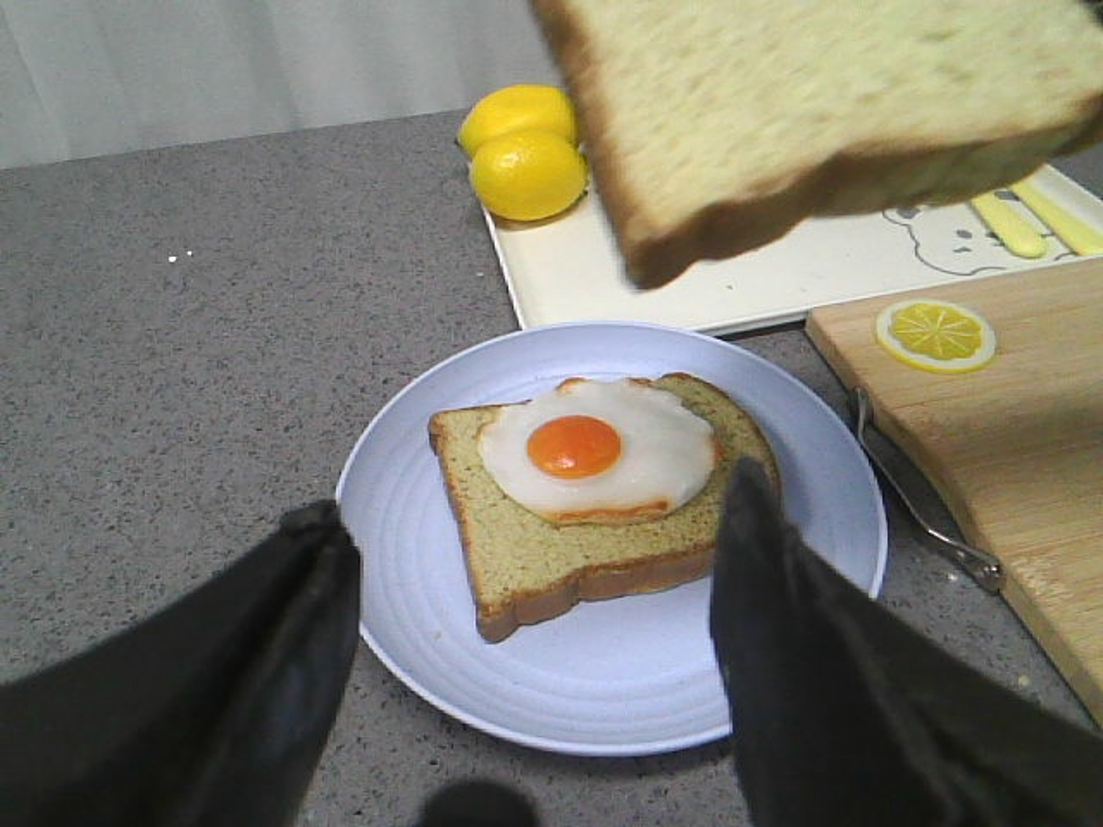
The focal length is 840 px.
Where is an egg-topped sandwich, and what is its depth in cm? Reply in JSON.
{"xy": [595, 491], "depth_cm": 34.4}
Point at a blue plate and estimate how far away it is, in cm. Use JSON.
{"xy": [433, 640], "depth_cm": 32.3}
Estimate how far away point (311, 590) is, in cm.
9.3
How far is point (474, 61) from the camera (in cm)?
70.8
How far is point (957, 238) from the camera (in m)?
0.529
